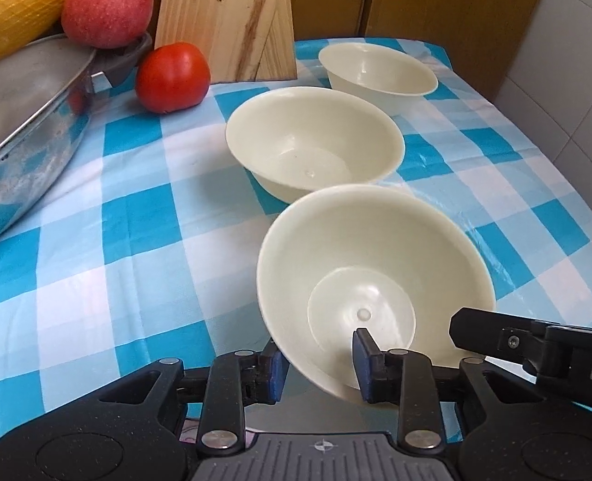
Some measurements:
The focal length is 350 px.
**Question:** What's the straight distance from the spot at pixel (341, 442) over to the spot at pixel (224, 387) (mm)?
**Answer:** 35 mm

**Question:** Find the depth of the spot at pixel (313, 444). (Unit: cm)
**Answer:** 5.9 cm

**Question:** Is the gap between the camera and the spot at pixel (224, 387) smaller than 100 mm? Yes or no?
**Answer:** yes

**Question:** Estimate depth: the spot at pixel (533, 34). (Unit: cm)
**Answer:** 46.7 cm

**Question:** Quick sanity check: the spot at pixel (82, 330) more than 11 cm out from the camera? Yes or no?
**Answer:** yes

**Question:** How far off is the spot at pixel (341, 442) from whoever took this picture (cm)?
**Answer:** 5.9 cm

